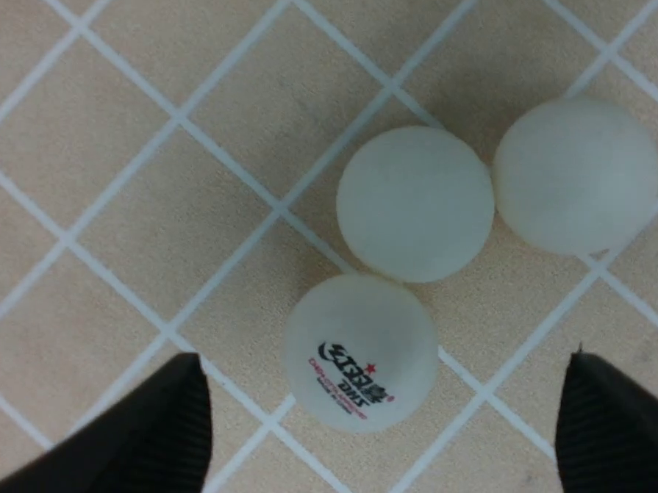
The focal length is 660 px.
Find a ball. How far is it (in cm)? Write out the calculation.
Pixel: (576, 164)
Edges: (565, 99), (587, 253)
Apparent size = sqrt((587 - 565)^2 + (253 - 99)^2) = 156 px
Physical size ≈ 3.7 cm
Depth = focal length * physical size / apparent size = 660 * 3.7 / 156 = 15.7 cm
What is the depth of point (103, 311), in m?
0.187
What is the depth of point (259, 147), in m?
0.188
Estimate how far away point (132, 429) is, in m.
0.089
